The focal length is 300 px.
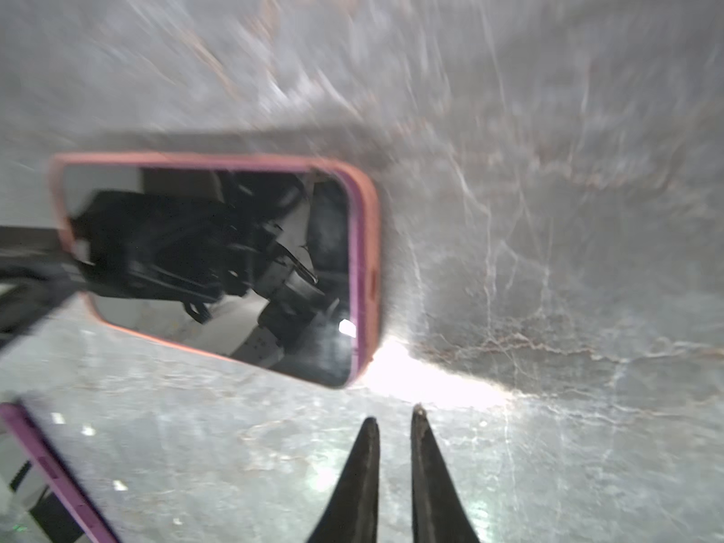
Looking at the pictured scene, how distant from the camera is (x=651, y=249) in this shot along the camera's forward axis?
0.076 metres

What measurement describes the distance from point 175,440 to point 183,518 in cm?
5.7

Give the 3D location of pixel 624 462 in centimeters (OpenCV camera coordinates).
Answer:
(8.6, 5.9, 9.4)

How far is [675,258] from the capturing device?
0.245 ft

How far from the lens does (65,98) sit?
0.149 m

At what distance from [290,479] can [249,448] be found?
1.01 inches

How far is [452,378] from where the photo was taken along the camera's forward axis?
0.361 feet

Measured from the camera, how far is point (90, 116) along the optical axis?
14.6cm

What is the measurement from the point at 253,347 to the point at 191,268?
39mm

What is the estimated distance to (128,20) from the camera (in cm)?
12.4

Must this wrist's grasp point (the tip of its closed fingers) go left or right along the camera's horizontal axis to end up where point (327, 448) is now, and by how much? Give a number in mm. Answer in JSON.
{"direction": "left", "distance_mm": 24}

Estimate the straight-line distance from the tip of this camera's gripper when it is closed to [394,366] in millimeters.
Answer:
27

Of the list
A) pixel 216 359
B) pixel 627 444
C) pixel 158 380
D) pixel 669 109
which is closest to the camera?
pixel 669 109

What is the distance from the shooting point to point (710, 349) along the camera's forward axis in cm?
7.7

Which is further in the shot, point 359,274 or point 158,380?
point 158,380

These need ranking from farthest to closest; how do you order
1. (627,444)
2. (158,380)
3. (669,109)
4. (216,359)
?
(158,380) → (216,359) → (627,444) → (669,109)

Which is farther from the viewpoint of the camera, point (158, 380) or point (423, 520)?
point (158, 380)

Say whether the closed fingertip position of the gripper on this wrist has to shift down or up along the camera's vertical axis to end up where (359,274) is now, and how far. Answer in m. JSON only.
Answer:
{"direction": "up", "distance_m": 0.046}

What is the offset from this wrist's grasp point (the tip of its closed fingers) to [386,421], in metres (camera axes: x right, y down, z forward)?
(0.002, 0.010, 0.031)

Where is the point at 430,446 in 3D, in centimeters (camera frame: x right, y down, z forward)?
(1.9, 4.3, 8.1)

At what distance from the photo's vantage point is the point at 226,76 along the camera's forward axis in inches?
4.49

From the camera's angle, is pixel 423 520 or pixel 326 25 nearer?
pixel 423 520

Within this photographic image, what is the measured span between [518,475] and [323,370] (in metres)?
0.080

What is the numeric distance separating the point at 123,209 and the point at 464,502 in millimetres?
178

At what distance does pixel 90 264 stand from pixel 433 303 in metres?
0.158

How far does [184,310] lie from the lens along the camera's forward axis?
0.459 ft

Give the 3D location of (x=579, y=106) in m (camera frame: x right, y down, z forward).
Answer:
(0.058, -0.041, 0.075)
